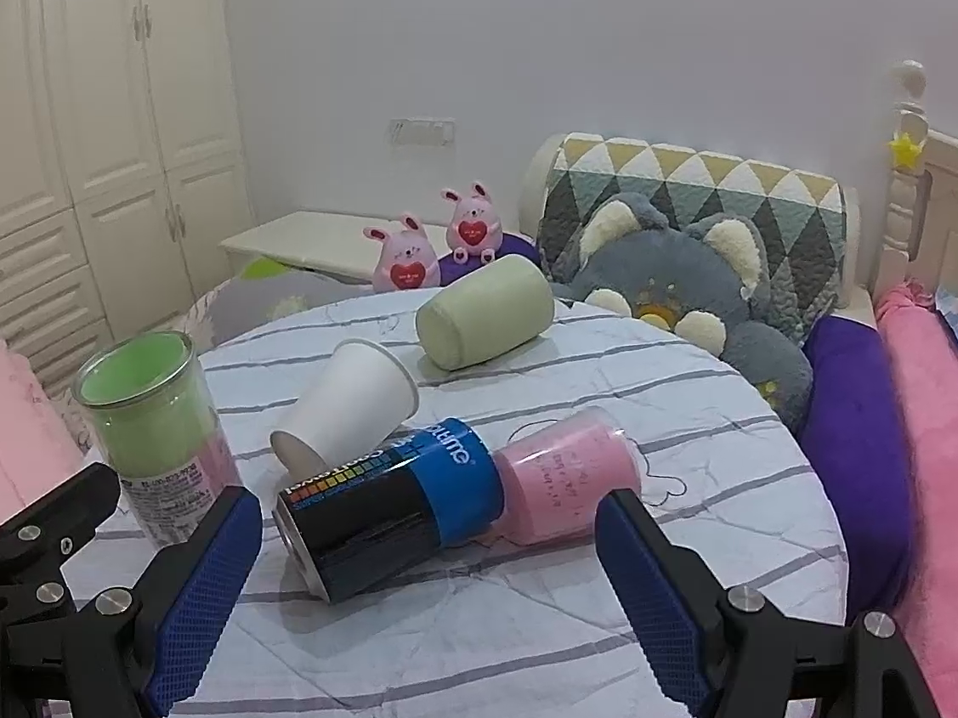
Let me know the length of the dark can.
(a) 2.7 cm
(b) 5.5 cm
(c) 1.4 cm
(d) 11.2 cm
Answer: d
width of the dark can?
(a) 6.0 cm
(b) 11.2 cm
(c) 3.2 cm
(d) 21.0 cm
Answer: a
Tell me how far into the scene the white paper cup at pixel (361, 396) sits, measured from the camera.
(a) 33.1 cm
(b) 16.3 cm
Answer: a
